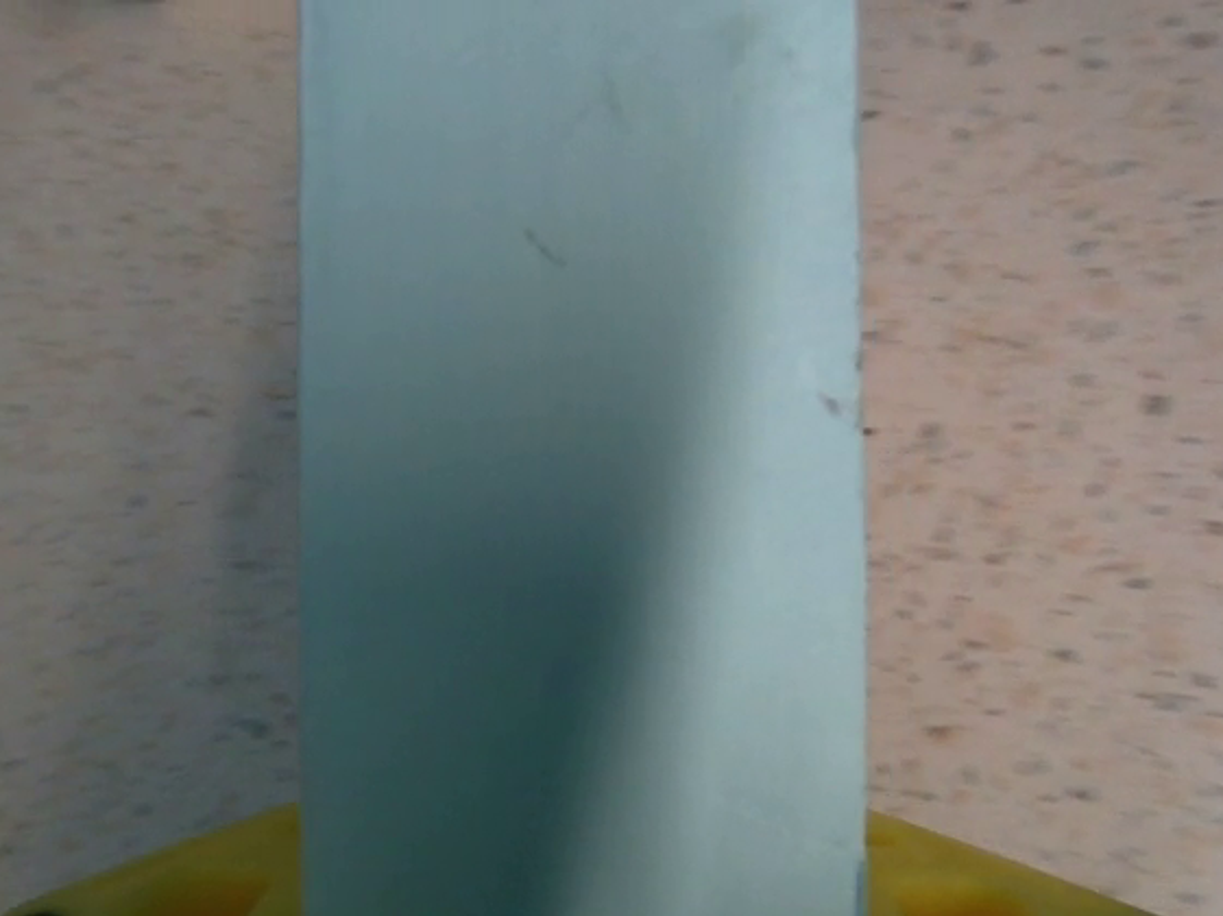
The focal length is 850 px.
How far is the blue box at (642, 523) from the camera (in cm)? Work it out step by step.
Physical size ≈ 3.9 cm
Edge pixels: (304, 523), (864, 523)
Size in the image = 864 − 304 = 560 px
Depth = focal length × physical size ÷ size in the image = 850 × 3.9 ÷ 560 = 5.9 cm
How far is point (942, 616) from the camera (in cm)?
15.5
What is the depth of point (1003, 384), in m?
0.152
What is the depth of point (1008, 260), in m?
0.152
